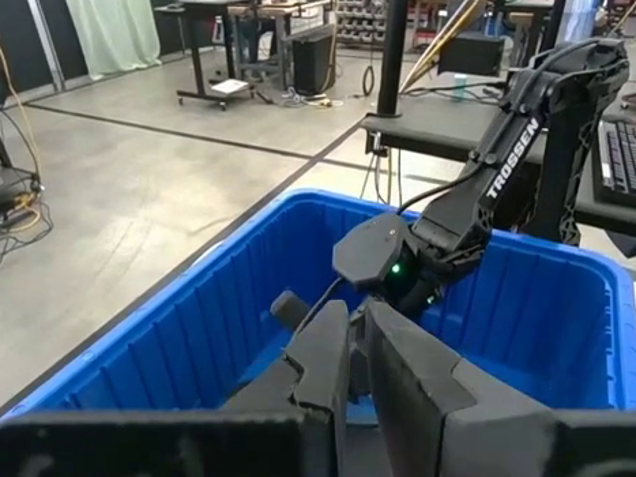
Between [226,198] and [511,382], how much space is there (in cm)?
232.2

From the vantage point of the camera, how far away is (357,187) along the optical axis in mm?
2829

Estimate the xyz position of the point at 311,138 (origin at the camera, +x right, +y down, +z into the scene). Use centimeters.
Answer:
(-5.5, -80.1, 354.5)

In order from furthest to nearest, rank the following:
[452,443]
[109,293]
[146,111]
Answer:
1. [146,111]
2. [109,293]
3. [452,443]

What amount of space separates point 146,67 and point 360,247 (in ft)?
19.00

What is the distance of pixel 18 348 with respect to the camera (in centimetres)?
170.6

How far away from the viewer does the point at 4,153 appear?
2830 mm

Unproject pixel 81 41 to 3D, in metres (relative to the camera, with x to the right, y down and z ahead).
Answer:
(-2.517, -2.090, 4.652)

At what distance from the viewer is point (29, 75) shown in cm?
432.7

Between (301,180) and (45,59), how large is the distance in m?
3.37

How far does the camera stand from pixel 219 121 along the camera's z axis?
12.823 ft

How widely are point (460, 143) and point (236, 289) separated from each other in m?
0.64

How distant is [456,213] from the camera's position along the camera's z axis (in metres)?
0.45

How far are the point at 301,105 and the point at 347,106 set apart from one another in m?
0.45

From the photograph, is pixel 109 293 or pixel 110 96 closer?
pixel 109 293

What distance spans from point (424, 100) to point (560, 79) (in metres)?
0.75

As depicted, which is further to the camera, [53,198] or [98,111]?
[98,111]

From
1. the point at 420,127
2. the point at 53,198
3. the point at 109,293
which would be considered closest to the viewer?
the point at 420,127

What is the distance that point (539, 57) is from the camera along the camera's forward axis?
20.05 inches

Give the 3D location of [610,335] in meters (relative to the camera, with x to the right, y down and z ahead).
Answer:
(0.273, 0.091, 0.408)

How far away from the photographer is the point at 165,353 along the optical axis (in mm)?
450

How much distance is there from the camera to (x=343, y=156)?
323.9 cm

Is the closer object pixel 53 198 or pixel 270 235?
pixel 270 235
